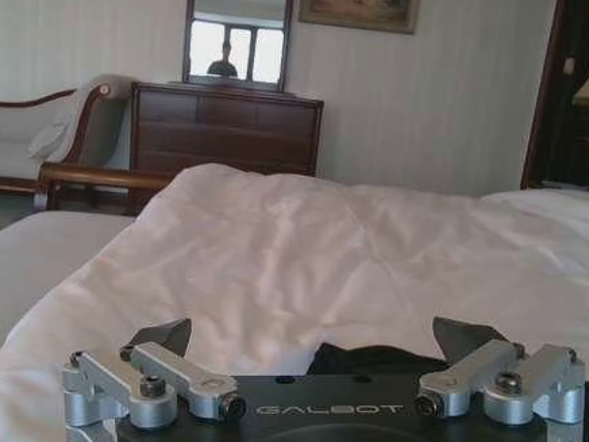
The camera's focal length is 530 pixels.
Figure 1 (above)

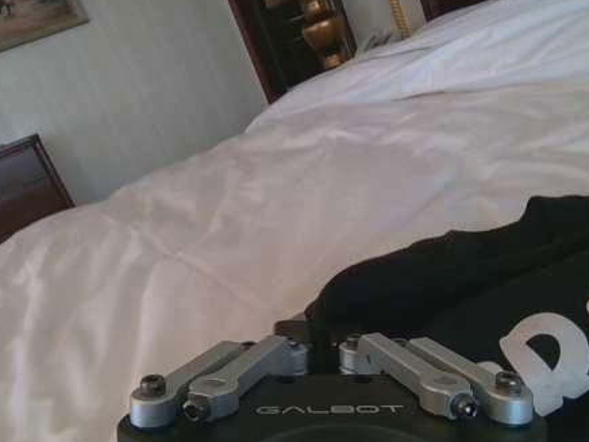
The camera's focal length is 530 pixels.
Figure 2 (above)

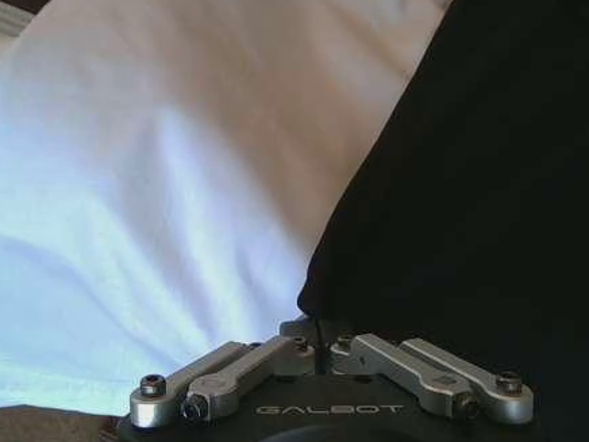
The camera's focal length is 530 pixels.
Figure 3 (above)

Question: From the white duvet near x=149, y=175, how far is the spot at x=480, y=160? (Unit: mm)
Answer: 178 millimetres

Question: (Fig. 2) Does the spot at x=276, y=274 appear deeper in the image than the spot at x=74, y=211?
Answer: No

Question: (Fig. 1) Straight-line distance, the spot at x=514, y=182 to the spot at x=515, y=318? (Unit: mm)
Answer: 3332 millimetres

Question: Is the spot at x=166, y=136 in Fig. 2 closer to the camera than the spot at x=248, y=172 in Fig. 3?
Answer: No

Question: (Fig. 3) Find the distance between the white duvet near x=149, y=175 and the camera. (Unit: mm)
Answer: 235 millimetres

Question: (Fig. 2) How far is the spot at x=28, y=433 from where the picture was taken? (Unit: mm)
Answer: 406 millimetres

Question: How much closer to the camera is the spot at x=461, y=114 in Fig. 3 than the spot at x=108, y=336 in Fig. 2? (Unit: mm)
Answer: 200 millimetres

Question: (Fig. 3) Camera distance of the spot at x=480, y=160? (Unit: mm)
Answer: 295 millimetres

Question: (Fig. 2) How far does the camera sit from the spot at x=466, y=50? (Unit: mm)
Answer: 940 millimetres

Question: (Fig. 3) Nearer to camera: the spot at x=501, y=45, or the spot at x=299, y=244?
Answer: The spot at x=299, y=244

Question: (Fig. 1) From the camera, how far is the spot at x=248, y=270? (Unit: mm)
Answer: 833 millimetres

